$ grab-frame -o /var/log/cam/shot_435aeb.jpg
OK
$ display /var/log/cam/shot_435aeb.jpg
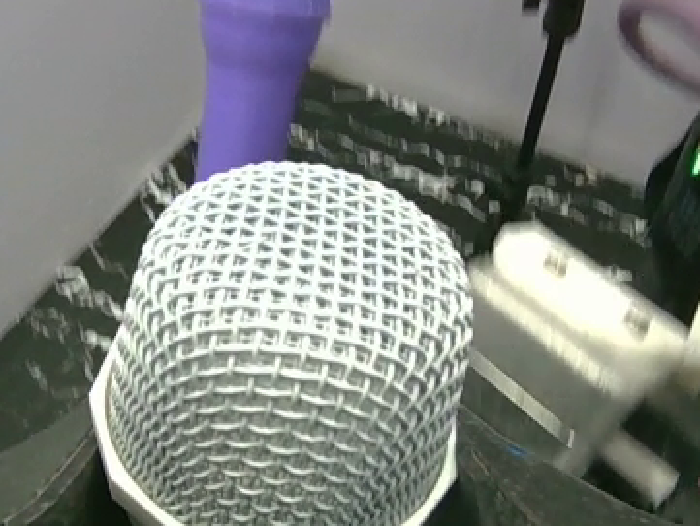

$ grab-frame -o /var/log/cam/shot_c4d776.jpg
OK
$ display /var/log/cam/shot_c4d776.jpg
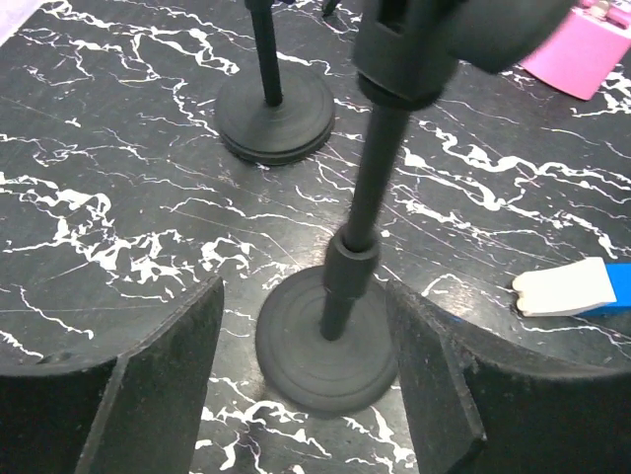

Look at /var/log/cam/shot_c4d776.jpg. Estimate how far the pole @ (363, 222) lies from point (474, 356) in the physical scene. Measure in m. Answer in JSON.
{"result_m": 0.073}

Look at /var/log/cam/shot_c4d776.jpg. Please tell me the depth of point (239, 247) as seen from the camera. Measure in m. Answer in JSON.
{"result_m": 0.321}

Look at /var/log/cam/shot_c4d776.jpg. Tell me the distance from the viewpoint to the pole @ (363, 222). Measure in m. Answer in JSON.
{"result_m": 0.140}

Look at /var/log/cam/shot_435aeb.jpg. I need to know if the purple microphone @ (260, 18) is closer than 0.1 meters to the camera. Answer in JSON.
{"result": false}

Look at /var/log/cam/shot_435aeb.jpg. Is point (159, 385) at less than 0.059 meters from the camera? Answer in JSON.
{"result": false}

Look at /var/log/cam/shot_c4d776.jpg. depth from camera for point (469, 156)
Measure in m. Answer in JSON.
{"result_m": 0.360}

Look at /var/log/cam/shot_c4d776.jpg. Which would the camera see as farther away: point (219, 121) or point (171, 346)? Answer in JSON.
{"result": "point (219, 121)"}

